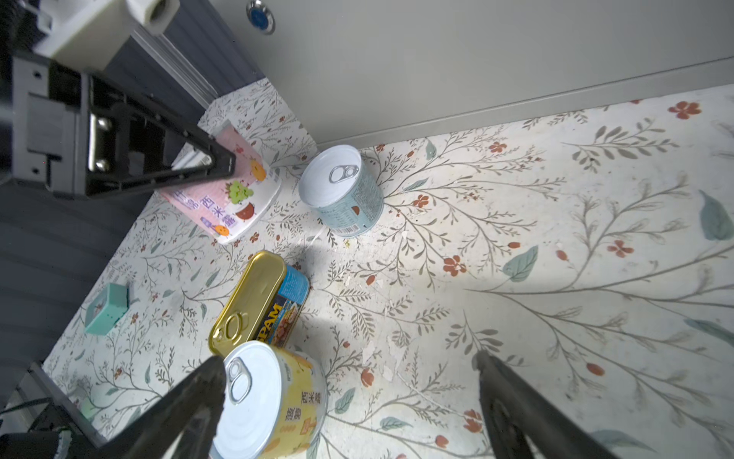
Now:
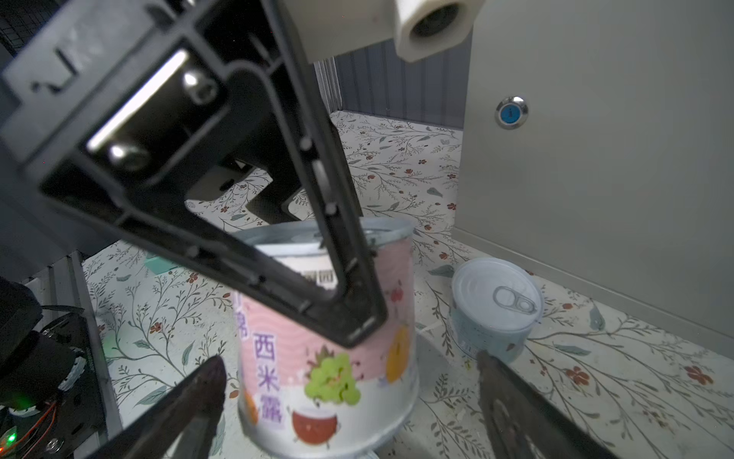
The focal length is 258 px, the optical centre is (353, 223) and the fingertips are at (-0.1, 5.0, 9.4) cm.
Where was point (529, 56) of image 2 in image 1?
out of view
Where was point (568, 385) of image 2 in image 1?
[415, 212]
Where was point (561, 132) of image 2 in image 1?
[300, 12]
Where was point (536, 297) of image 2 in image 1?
[358, 160]
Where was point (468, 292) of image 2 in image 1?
[312, 187]
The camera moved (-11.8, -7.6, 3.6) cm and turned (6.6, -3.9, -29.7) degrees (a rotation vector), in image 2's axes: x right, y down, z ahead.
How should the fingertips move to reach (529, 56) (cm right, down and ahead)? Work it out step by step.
Match in image 1: out of view, so can't triangulate
Depth by eye ~ 20.1 cm
Right of the camera ~ 13.8 cm
Down from the camera ~ -12.2 cm
From the fingertips = (right, down, depth) - fingertips = (13.8, -12.2, 20.1) - (-0.1, 5.0, 9.4) = (13.9, -17.2, 10.7) cm
Is that point where the fingertips would close? no
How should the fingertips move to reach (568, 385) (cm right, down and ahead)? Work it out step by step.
Match in image 1: (415, 212)
Lens distortion: small
Corrected for the turn = (415, 212) rotated by (-6.6, 3.9, 29.7) degrees = (423, 278)
Parallax in x = 423 - 568 = -145 px
Pixels from centre = 423 - 353 = 70 px
Depth = (focal length * move right - pixels from centre * move ahead) / parallax = (258 * (-11.8) - 70 * 3.6) / (-145) = (-3044.4 - 252) / (-145) = -3296.4 / (-145) = 22.7 cm
Right of the camera ~ 19.0 cm
Down from the camera ~ 13.4 cm
From the fingertips = (right, down, depth) - fingertips = (19.0, 13.4, 22.7) - (-0.1, 5.0, 9.4) = (19.1, 8.4, 13.3) cm
Is that point where the fingertips would close? no
